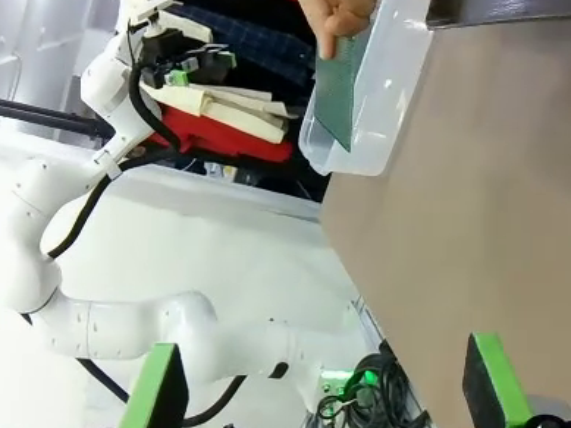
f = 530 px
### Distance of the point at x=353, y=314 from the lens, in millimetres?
Close to 1118 mm.

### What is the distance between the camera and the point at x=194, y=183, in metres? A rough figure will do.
It's roughly 2.31 m from the lens.

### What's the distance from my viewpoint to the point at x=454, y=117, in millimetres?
663 mm, roughly.

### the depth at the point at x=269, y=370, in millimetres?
It's about 997 mm away.

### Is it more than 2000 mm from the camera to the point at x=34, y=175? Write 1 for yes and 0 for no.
0

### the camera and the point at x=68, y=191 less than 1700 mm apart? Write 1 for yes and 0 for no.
1

